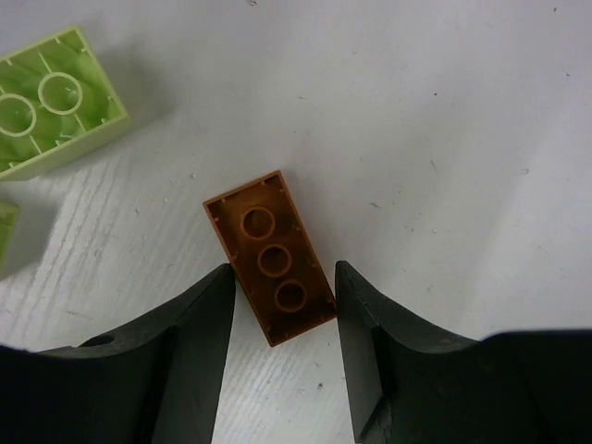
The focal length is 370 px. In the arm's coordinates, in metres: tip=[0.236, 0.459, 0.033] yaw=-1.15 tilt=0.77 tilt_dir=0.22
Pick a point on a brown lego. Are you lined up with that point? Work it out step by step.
Brown lego: pixel (273, 260)
Spot straight below the gripper: (285, 271)
Offset right in the image ≈ -0.005 m
Offset up in the image ≈ 0.007 m
Image right, in the arm's axes = (cos(yaw), sin(yaw)) = (cos(-1.15), sin(-1.15)) = (0.408, -0.913)
Image up, in the arm's axes = (-sin(yaw), cos(yaw)) = (0.913, 0.408)
Move = offset right × image right + offset up × image up = -0.005 × (0.408, -0.913) + 0.007 × (0.913, 0.408) = (0.004, 0.007) m
Target = tip + move = (0.236, 0.459) + (0.004, 0.007) = (0.240, 0.466) m
Length of the move = √(0.004² + 0.007²) = 0.008 m
Lined up (within 0.02 m)? 0.008 < 0.02, so yes
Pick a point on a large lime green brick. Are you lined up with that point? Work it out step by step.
Large lime green brick: pixel (51, 103)
Spot straight below the gripper: (285, 271)
Offset right in the image ≈ -0.076 m
Offset up in the image ≈ 0.063 m
Image right, in the arm's axes = (cos(yaw), sin(yaw)) = (cos(-1.15), sin(-1.15)) = (0.408, -0.913)
Image up, in the arm's axes = (-sin(yaw), cos(yaw)) = (0.913, 0.408)
Move = offset right × image right + offset up × image up = -0.076 × (0.408, -0.913) + 0.063 × (0.913, 0.408) = (0.027, 0.095) m
Target = tip + move = (0.236, 0.459) + (0.027, 0.095) = (0.263, 0.554) m
Length of the move = √(0.027² + 0.095²) = 0.099 m
Lined up (within 0.02 m)? 0.099 ≥ 0.02, so no
